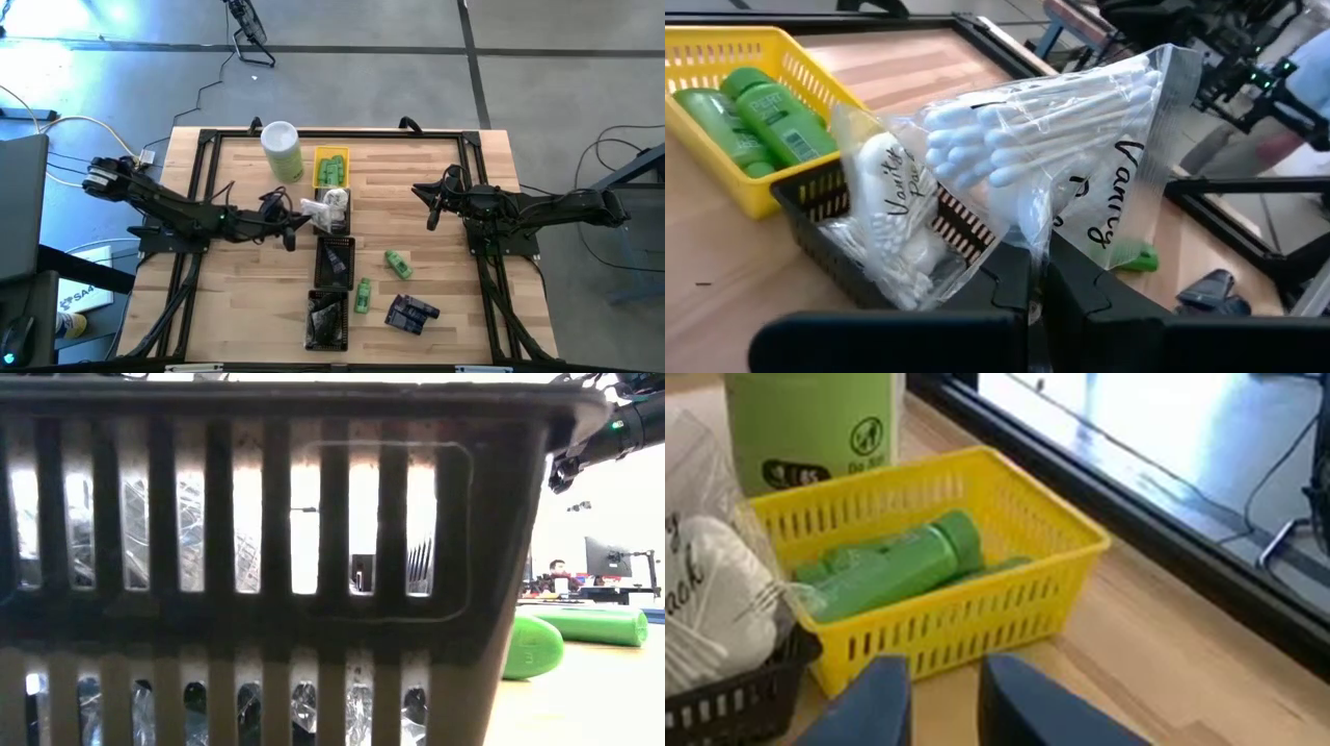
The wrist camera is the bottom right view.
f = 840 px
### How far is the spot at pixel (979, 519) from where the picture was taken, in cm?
I'd estimate 47.3 cm.

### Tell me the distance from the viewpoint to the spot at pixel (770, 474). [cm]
47.5 cm.

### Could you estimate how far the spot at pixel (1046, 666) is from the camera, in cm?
The spot at pixel (1046, 666) sits about 41.0 cm away.

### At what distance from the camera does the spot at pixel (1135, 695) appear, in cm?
I'd say 40.1 cm.

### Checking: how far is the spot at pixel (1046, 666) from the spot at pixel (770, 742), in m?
The distance is about 0.136 m.

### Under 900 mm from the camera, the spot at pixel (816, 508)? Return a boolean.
True

